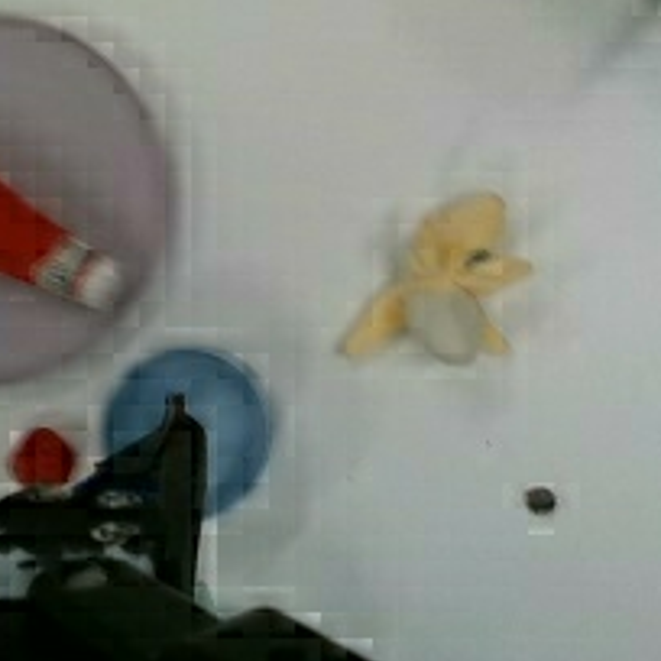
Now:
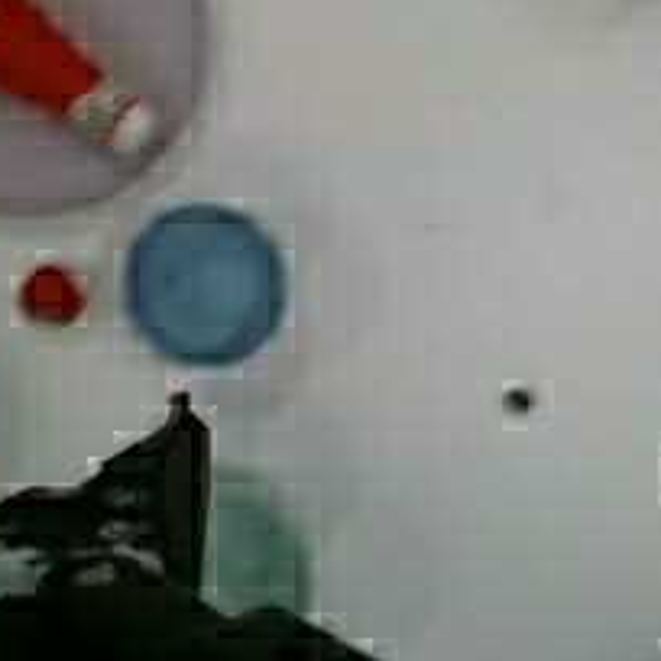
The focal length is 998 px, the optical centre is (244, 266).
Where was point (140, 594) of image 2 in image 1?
on the gripper
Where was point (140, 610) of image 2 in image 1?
on the gripper
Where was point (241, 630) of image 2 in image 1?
on the gripper
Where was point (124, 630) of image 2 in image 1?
on the gripper
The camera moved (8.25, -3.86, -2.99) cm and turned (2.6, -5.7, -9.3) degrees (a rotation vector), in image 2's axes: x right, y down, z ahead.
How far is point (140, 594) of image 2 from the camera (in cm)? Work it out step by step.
Match in image 1: it moves with the camera, so can't triangulate
Depth by eye ≈ 9.7 cm
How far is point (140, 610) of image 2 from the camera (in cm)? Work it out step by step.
Match in image 1: it moves with the camera, so can't triangulate
Depth by eye ≈ 9.5 cm
